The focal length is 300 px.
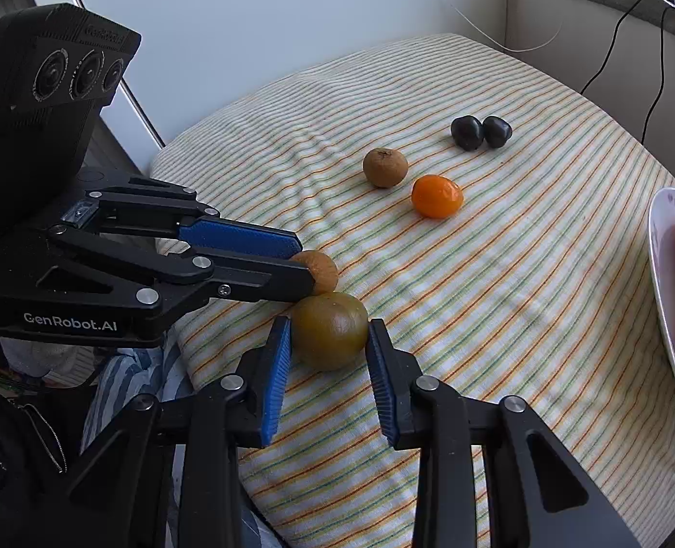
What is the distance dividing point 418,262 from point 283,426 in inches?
4.08

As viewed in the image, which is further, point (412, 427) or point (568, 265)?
point (568, 265)

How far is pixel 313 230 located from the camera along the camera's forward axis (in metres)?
0.17

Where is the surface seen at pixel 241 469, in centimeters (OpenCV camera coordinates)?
(-4.2, 9.1, 11.0)

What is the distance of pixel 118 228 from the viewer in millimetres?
114

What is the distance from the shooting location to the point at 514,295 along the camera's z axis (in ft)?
0.43

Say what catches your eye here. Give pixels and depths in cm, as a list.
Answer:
- olive-green round fruit (330, 331): 11.1 cm
- brown fruit (324, 271): 13.6 cm

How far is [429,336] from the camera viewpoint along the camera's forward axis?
129 millimetres

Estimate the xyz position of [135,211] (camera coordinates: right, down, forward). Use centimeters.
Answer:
(-9.7, -2.8, 11.6)

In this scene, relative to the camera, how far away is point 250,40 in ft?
0.81

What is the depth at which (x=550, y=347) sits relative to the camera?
11.5 centimetres

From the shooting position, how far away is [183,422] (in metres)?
0.07

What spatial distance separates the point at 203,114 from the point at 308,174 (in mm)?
210

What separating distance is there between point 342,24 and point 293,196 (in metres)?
0.28

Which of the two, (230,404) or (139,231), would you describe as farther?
(139,231)

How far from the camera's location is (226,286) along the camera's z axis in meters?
0.10

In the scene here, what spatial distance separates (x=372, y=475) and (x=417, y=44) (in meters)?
0.44

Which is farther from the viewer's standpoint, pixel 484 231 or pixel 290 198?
pixel 290 198
